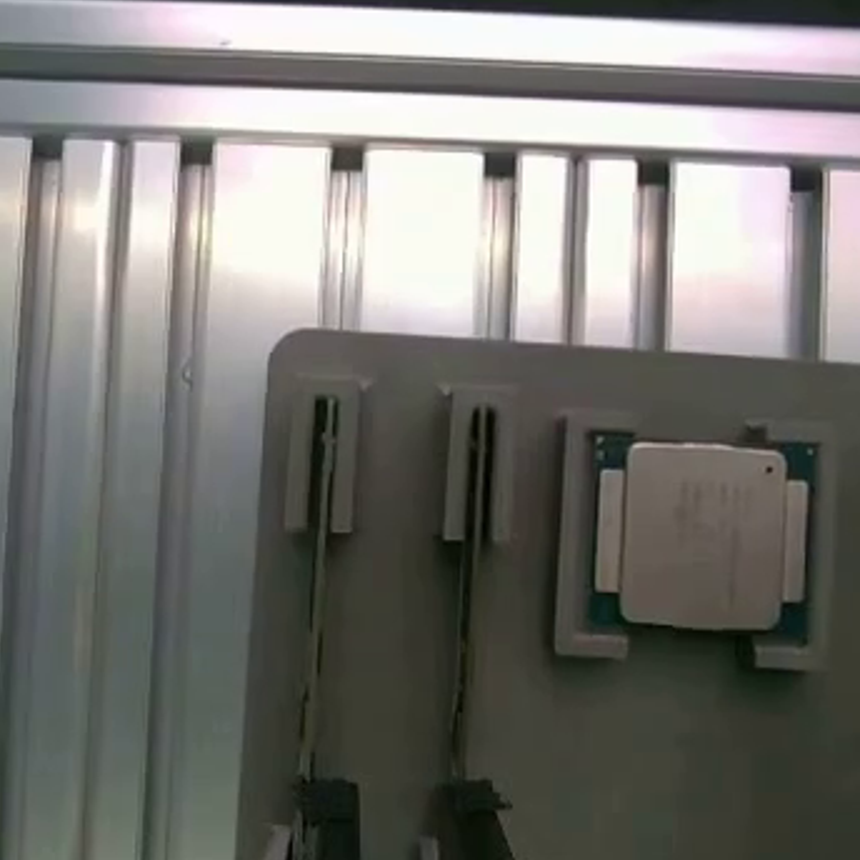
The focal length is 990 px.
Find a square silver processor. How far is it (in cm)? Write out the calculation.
Position in the image: (706, 506)
Endpoints: (700, 629), (708, 447)
Size in the image = √((708 − 700)² + (629 − 447)²) = 182 px
Physical size ≈ 4.2 cm
Depth = focal length × physical size ÷ size in the image = 990 × 4.2 ÷ 182 = 22.8 cm
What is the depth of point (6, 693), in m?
0.251
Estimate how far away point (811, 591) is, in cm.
23.0
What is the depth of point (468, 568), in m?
0.236
